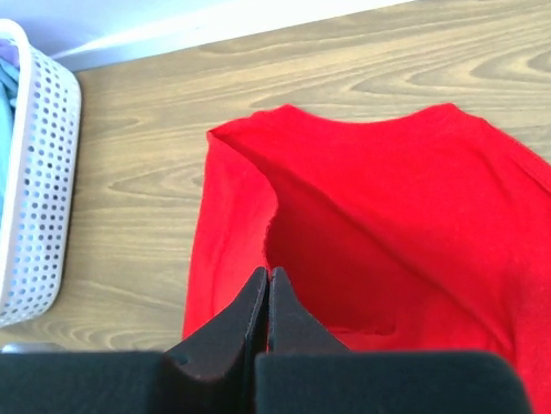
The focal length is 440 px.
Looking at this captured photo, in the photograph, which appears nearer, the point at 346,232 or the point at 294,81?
the point at 346,232

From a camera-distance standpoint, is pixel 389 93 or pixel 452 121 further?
pixel 389 93

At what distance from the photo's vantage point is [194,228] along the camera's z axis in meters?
0.422

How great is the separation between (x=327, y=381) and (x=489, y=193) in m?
0.295

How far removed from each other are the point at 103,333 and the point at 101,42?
13.27 inches

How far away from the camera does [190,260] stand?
0.405 meters

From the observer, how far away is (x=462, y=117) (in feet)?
1.001

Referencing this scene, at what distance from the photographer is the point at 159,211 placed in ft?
1.470

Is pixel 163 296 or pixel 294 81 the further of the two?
pixel 163 296

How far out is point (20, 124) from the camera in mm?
444

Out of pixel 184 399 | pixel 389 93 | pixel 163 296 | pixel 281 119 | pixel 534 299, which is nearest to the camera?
pixel 184 399

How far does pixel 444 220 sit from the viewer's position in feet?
0.996

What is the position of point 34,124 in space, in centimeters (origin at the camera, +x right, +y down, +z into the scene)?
(-25.3, -8.6, 46.4)

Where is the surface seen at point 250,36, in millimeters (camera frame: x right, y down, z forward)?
(-24, -161, 415)

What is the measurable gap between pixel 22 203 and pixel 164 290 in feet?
0.572

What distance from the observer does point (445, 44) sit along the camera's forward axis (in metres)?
0.321

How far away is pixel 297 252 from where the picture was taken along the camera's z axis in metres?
0.334

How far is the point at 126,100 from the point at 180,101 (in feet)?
0.268

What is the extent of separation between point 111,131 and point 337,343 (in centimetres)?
47.8

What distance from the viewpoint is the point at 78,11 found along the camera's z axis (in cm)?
46.7

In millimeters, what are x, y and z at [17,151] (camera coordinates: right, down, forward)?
(-259, -55, 441)

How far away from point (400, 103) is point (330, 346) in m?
0.285

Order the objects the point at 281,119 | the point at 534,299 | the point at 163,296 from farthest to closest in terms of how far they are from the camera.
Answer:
the point at 163,296 > the point at 281,119 > the point at 534,299
